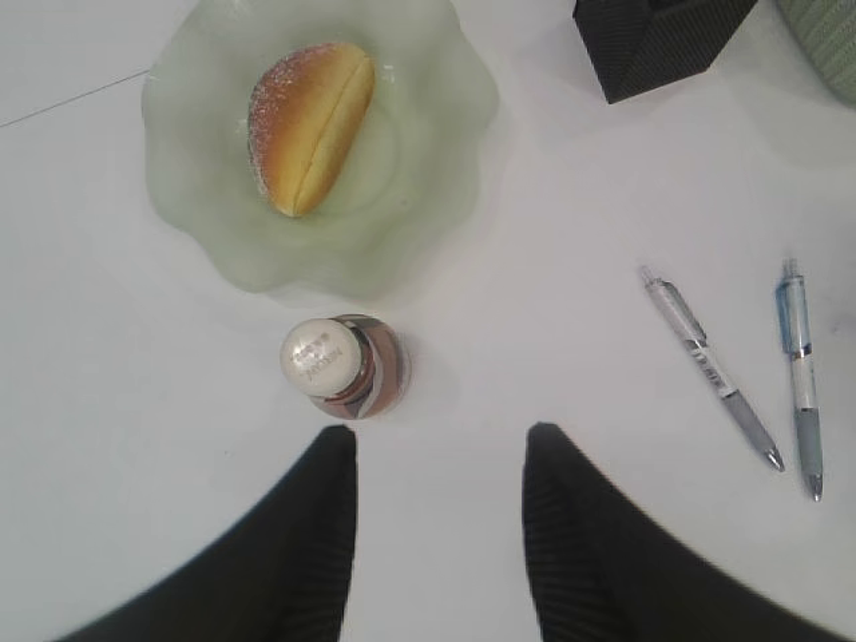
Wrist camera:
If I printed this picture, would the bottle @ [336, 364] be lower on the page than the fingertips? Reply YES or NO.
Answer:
NO
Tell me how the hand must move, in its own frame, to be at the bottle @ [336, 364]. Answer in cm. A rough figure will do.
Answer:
4 centimetres left / 5 centimetres down / 14 centimetres forward
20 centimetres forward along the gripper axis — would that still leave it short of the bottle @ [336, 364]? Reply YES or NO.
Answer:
NO
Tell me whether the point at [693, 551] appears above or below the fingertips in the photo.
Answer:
below
